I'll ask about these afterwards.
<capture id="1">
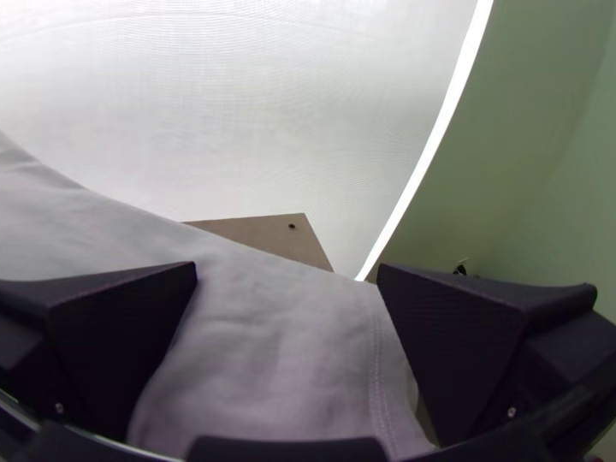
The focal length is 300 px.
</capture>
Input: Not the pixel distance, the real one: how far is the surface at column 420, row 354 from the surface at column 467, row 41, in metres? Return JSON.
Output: {"result_m": 0.463}
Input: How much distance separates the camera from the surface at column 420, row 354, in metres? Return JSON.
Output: {"result_m": 0.080}
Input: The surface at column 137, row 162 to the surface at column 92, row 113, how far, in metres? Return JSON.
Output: {"result_m": 0.081}
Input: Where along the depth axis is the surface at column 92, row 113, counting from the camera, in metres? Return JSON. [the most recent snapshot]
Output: {"result_m": 0.227}
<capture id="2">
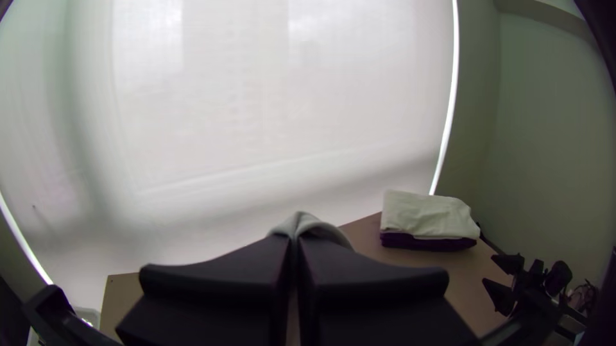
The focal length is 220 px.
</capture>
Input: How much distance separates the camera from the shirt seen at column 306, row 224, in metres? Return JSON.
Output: {"result_m": 0.107}
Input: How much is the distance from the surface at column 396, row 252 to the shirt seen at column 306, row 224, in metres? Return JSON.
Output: {"result_m": 0.592}
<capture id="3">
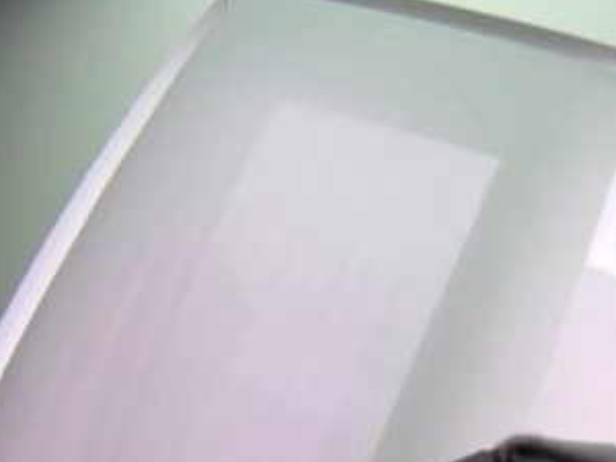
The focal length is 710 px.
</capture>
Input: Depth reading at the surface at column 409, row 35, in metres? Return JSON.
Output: {"result_m": 0.961}
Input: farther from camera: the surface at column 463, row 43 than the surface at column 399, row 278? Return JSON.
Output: {"result": true}
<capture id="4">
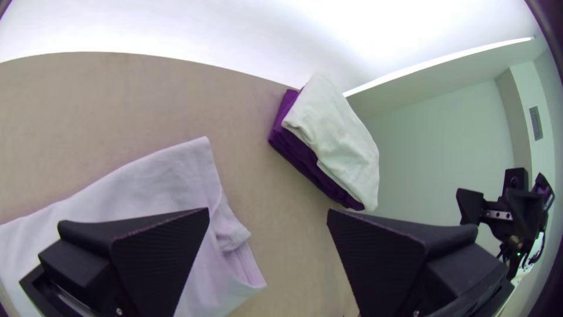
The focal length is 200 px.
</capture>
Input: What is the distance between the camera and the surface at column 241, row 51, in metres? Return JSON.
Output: {"result_m": 0.372}
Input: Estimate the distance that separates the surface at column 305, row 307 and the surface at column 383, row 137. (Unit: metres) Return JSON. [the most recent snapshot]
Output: {"result_m": 1.604}
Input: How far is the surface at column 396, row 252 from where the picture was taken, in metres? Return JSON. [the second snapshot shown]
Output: {"result_m": 0.578}
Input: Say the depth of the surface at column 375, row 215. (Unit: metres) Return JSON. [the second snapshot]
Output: {"result_m": 0.741}
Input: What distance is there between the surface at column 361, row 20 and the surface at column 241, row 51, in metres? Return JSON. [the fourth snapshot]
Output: {"result_m": 0.276}
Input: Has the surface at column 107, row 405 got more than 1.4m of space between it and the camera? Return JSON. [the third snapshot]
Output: {"result": false}
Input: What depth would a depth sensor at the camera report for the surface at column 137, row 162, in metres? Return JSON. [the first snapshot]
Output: {"result_m": 0.288}
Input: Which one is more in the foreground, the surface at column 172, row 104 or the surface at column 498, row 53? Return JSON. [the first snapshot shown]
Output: {"result": "surface at column 172, row 104"}
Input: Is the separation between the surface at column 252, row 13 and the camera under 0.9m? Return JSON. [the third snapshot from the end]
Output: {"result": true}
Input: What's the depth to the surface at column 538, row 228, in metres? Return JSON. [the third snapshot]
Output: {"result_m": 0.758}
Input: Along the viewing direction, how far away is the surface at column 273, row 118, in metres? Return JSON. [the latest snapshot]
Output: {"result_m": 0.394}
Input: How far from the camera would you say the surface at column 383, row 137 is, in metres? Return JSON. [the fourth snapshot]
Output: {"result_m": 1.546}
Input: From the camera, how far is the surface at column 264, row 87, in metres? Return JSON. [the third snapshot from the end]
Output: {"result_m": 0.485}
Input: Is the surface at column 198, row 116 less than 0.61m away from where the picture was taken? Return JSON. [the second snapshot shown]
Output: {"result": true}
